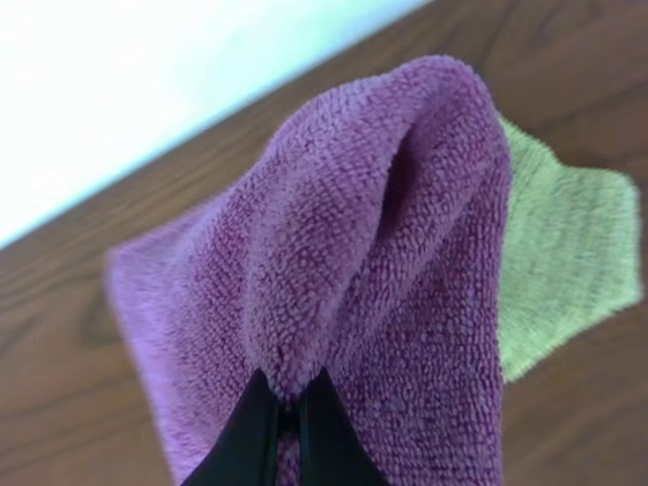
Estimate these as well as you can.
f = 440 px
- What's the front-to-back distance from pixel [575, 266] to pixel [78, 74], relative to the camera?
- I'd say 43 mm.
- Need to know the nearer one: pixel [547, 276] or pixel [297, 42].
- pixel [547, 276]
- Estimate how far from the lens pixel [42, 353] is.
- The camera is 280 mm from pixel [42, 353].
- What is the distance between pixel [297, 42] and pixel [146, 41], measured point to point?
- Estimated: 88 mm.
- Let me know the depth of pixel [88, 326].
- Looks like 275 mm.
